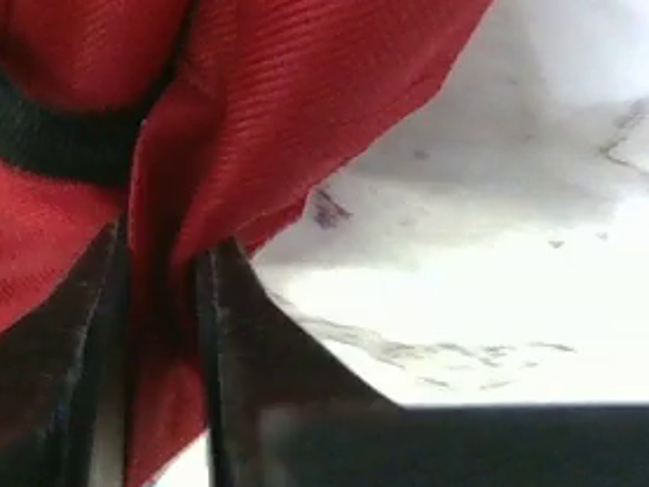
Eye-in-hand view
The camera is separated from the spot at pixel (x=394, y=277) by 176 millimeters.
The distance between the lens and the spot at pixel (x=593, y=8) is 134 millimeters.
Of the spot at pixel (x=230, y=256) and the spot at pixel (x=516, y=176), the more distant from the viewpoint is the spot at pixel (x=516, y=176).
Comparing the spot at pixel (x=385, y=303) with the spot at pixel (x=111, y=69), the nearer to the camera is the spot at pixel (x=111, y=69).
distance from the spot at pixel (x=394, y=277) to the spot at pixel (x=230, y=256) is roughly 54 millimeters
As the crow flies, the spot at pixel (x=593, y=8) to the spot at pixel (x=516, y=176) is 31 millimeters.
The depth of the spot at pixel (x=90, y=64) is 126 millimeters.
